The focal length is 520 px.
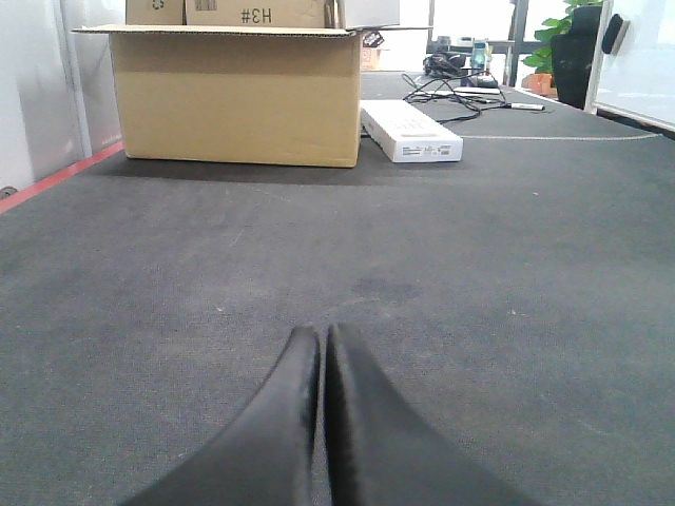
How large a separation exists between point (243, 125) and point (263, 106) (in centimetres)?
5.3

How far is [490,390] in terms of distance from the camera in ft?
1.270

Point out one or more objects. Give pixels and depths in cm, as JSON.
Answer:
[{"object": "white box", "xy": [411, 131], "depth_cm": 110.4}, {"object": "cardboard box", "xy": [237, 95], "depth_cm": 95.9}]

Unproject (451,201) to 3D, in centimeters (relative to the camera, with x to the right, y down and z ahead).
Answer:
(19.6, -4.3, 80.9)

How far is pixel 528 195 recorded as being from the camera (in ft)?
2.762

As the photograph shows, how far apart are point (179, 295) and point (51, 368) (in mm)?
137

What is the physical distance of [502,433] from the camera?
0.347 meters

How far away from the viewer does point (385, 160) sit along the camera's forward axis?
3.444ft

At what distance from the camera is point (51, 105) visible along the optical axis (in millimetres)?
1012

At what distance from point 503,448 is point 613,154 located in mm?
968

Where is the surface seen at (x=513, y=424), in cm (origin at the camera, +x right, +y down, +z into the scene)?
(12.7, 13.2, 35.6)

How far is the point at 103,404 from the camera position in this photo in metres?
0.371

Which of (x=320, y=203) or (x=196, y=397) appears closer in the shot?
(x=196, y=397)

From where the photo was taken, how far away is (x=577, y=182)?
911 millimetres

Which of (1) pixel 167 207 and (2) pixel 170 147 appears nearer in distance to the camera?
(1) pixel 167 207

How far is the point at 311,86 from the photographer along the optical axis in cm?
94.2

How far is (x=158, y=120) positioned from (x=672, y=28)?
123.7cm

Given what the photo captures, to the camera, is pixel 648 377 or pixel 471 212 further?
pixel 471 212
